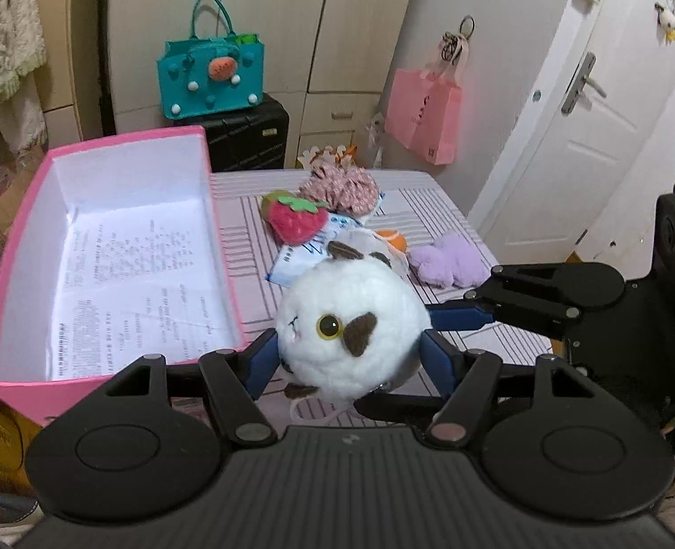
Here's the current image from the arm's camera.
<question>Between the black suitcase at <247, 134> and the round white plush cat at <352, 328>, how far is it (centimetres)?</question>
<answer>Roughly 91.9 centimetres in a straight line.</answer>
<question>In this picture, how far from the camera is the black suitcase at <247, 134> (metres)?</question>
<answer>Maybe 0.897 metres.</answer>
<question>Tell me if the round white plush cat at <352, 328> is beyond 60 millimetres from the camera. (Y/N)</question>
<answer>Y.</answer>
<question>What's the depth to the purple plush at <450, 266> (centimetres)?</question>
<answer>It's 38.7 centimetres away.</answer>
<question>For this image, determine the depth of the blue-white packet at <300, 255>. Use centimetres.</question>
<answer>About 37.1 centimetres from the camera.</answer>
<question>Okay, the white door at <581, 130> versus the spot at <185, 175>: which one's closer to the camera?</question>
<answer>The closer one is the spot at <185, 175>.</answer>
